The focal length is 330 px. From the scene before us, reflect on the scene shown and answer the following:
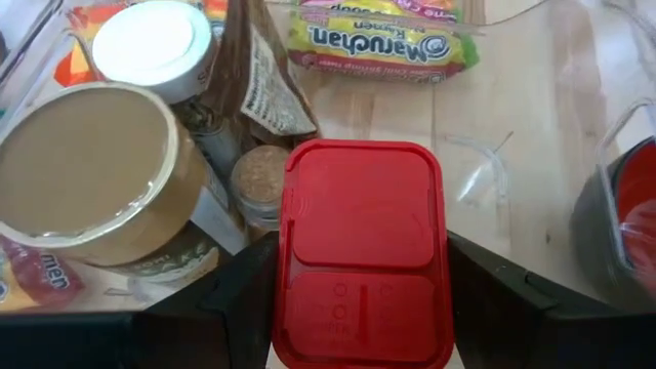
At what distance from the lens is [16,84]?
0.256 meters

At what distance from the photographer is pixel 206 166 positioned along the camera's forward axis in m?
0.128

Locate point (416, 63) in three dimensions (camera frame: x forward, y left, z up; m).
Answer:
(0.228, -0.060, 0.086)

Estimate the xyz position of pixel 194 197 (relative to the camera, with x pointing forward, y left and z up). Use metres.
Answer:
(0.117, 0.048, -0.003)

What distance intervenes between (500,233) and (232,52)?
0.615ft

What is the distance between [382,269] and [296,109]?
105 millimetres

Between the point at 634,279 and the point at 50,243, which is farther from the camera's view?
the point at 634,279

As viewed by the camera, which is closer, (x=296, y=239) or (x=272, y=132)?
(x=296, y=239)

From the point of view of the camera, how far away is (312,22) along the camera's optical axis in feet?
0.726

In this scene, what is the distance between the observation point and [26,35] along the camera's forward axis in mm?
277

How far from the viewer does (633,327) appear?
0.138 ft

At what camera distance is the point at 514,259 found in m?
0.204

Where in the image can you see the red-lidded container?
[364,251]

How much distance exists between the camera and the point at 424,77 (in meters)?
0.239

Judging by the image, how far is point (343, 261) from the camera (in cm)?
8.8

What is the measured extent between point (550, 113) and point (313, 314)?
0.835ft

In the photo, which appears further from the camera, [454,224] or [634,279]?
[454,224]
